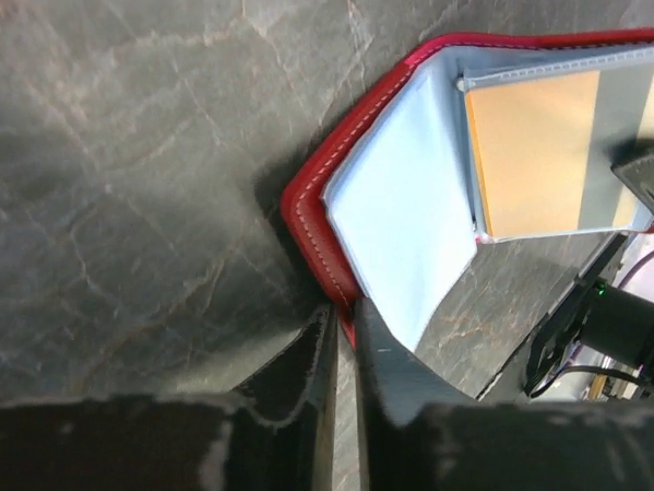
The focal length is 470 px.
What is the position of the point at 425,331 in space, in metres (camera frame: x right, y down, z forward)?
(0.046, 0.040, 0.216)

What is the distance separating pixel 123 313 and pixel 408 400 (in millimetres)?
63

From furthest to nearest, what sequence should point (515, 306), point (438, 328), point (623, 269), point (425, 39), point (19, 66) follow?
point (623, 269) → point (515, 306) → point (438, 328) → point (425, 39) → point (19, 66)

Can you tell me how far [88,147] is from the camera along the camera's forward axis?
8.4 cm

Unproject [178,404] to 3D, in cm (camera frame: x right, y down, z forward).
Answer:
(-1.1, 1.1, 3.4)

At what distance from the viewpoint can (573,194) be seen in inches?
6.41

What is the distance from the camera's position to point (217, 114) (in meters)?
0.10

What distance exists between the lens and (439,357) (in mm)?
239

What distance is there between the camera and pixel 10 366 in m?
0.09

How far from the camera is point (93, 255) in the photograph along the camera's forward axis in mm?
92

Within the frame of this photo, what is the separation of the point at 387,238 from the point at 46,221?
0.09 m

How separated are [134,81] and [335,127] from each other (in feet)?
0.17

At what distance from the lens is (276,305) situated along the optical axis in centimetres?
13.4

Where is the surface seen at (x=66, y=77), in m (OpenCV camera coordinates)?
(-0.042, -0.027, 0.077)

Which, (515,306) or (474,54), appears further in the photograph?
(515,306)

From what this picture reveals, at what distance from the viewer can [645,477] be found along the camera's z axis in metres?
0.03

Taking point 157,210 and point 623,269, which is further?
point 623,269

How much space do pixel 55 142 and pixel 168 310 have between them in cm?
4.4

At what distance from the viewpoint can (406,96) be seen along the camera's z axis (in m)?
0.13

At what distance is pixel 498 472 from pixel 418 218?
126 mm

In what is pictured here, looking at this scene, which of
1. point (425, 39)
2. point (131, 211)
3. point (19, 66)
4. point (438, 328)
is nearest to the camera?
point (19, 66)

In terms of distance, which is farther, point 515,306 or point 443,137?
point 515,306
